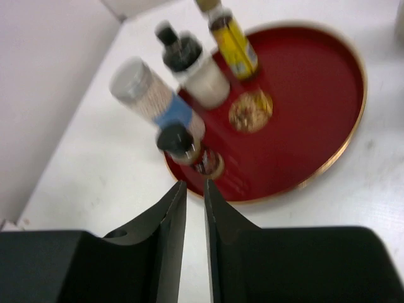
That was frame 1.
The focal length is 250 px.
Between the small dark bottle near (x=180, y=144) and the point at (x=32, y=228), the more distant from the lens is the point at (x=32, y=228).
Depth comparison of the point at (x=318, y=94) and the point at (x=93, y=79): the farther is the point at (x=93, y=79).
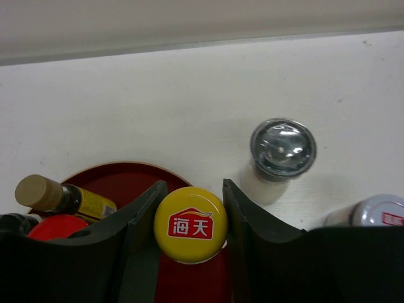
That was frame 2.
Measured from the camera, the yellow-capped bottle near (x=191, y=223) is 10.2 cm away.
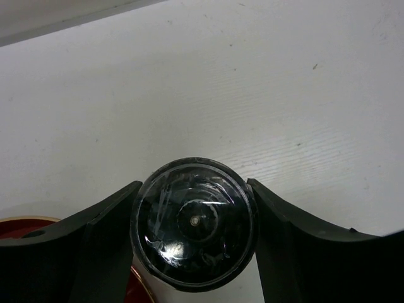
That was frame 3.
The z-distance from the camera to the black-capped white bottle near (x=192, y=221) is 10.7 cm.
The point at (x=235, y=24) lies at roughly 29.1 cm from the camera.
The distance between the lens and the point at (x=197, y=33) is 29.4 cm.
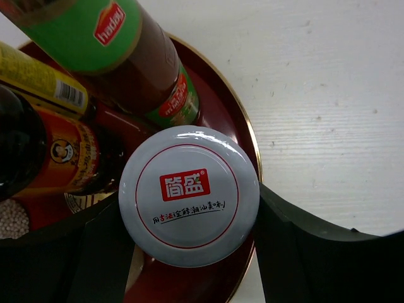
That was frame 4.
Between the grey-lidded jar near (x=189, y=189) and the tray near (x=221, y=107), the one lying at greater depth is the tray.
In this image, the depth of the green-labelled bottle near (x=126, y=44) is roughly 9.7 cm.
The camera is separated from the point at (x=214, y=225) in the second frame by 10.2 cm.
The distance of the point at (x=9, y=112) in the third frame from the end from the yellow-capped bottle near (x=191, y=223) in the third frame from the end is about 48.5 cm.
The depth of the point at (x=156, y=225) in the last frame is 10.0 cm.
